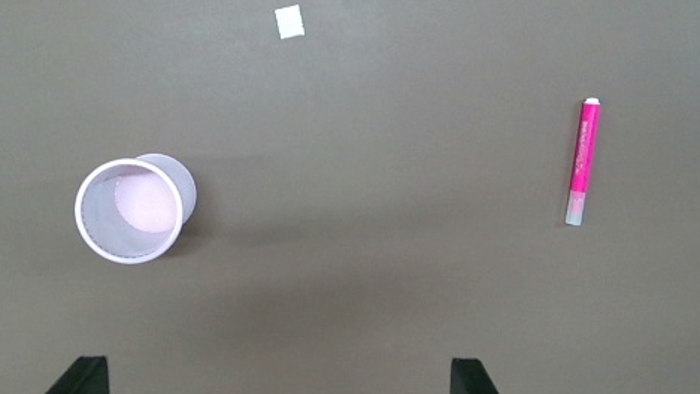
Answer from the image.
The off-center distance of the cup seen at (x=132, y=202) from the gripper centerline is 173 mm left.
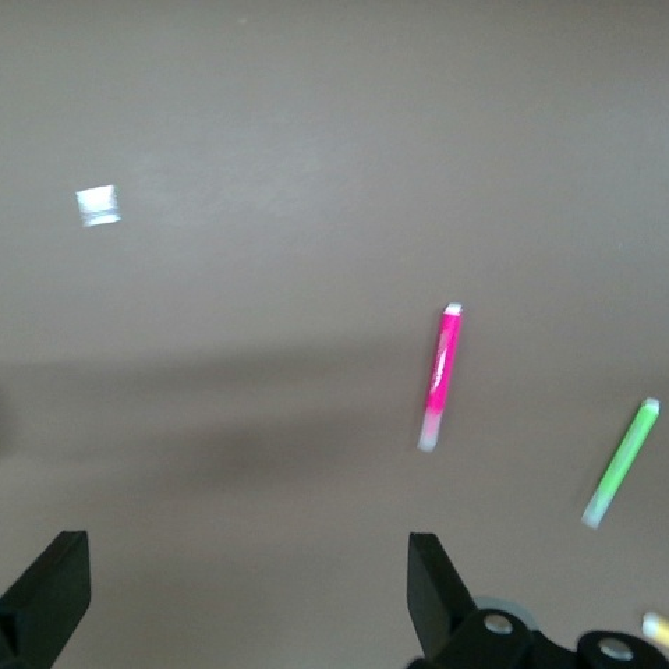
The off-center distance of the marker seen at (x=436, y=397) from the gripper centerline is 148 mm right.
